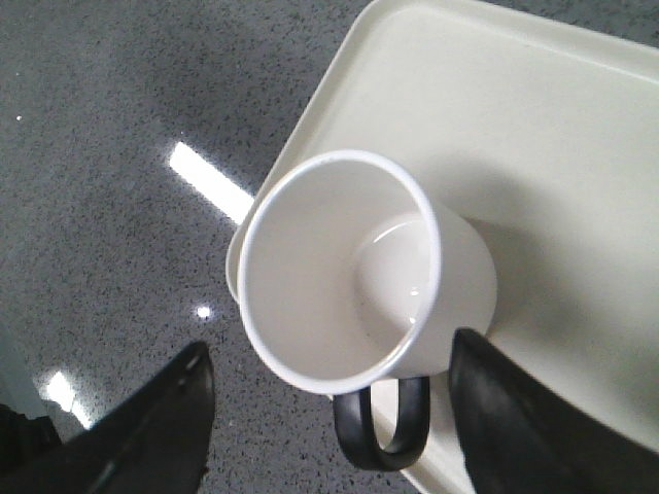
Not the length, the width: how wide is the white mug?
Around 0.112 meters across.
What distance is the white mug from the camera at?
About 0.292 meters.
